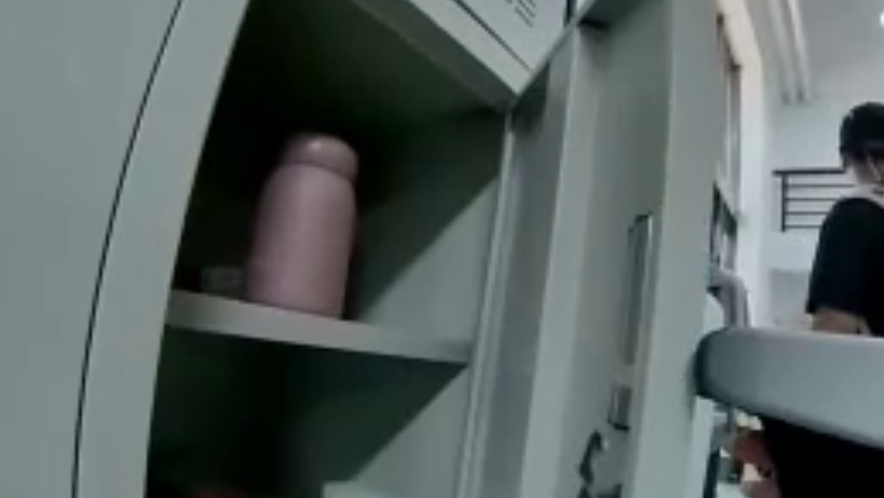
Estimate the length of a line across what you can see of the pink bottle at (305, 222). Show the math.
Actual size ≈ 7.0 cm
Opposite edges: (257, 215), (352, 229)
Apparent size = √((352 − 257)² + (229 − 215)²) = 96 px
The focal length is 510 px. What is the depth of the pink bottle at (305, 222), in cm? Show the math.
Distance = focal length × actual size ÷ apparent size = 510 × 7.0 ÷ 96 = 37.2 cm
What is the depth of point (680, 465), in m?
0.173
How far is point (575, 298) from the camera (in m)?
0.281
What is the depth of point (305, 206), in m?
0.353
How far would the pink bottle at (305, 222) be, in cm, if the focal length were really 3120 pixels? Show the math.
Distance = focal length × actual size ÷ apparent size = 3120 × 7.0 ÷ 96 = 227.5 cm
